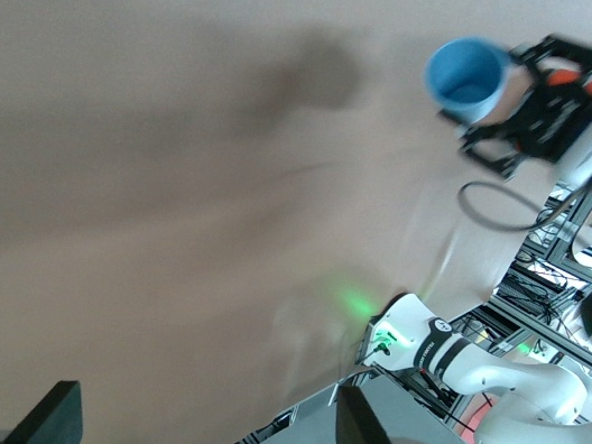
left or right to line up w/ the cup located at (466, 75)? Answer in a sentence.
To center on the cup located at (466, 75), the arm must translate right.
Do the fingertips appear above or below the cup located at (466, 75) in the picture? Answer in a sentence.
The fingertips appear below the cup located at (466, 75) in the picture.
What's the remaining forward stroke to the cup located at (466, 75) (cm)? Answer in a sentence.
The axial distance from the jaws to the cup located at (466, 75) is 30.6 centimeters.
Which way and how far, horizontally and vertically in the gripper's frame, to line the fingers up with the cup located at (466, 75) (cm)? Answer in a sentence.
The in-plane displacement from the gripper axis to the cup located at (466, 75) amounts to 25.0 centimeters right and 21.3 centimeters up.
